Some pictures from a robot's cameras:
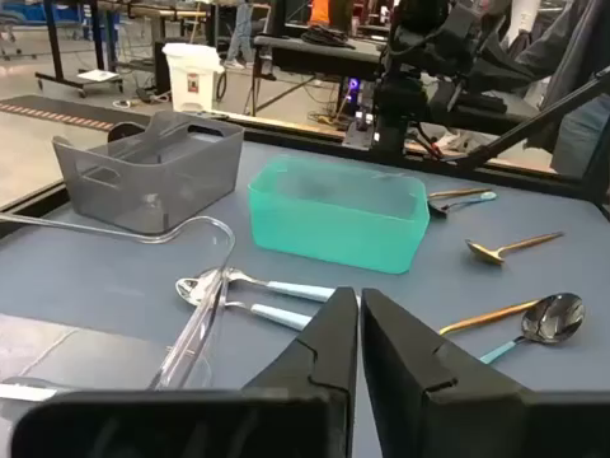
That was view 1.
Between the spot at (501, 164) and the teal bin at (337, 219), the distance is 49.2 cm.
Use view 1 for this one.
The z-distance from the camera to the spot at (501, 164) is 74.9 cm.
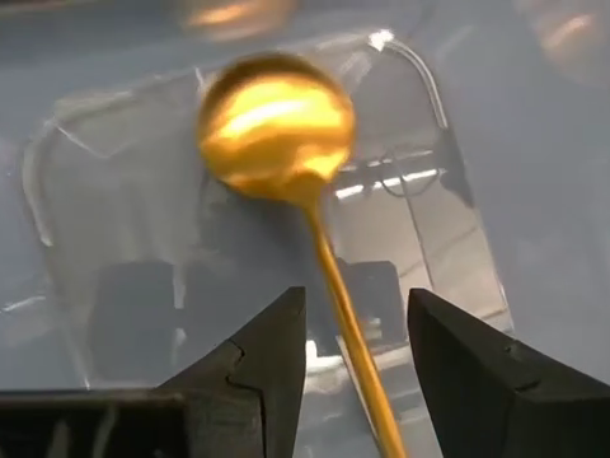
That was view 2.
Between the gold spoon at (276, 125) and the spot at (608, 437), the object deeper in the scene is the gold spoon at (276, 125).
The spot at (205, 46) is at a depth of 13.6 cm.
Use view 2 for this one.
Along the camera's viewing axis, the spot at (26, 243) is 12.8 cm out.
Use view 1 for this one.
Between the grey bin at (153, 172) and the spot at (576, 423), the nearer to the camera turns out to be the spot at (576, 423).
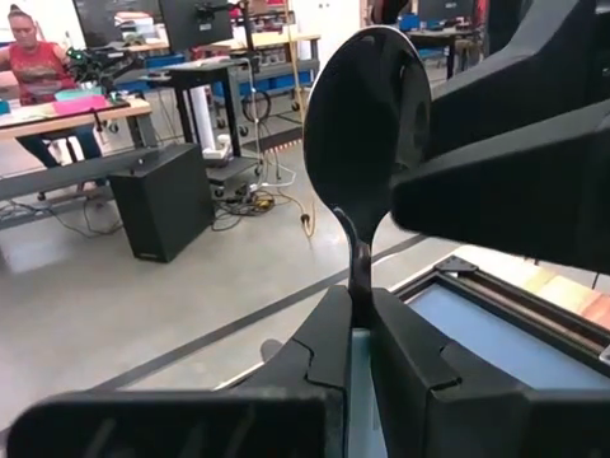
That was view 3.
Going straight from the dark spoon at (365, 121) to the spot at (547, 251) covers 5.0 cm.
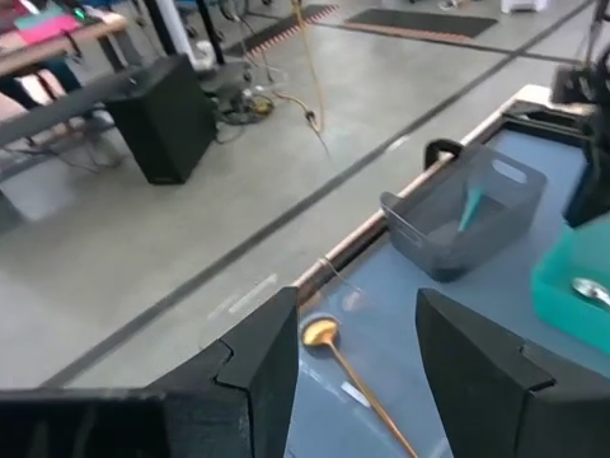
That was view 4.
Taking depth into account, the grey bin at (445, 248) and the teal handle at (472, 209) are 15.7 cm apart.
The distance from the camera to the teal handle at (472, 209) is 61.7 cm.
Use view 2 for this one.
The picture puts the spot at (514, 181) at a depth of 15.3 cm.
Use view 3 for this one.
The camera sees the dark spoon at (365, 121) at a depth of 10.1 cm.
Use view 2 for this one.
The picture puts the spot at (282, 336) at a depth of 7.6 cm.
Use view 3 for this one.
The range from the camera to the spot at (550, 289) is 69.9 cm.
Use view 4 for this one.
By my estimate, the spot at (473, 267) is 54.4 cm from the camera.
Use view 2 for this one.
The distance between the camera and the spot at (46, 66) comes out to 12.9 cm.
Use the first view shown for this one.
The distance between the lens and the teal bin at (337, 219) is 40.4 cm.
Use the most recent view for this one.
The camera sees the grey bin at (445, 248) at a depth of 49.6 cm.
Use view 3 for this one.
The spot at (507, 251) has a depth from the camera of 7.9 cm.
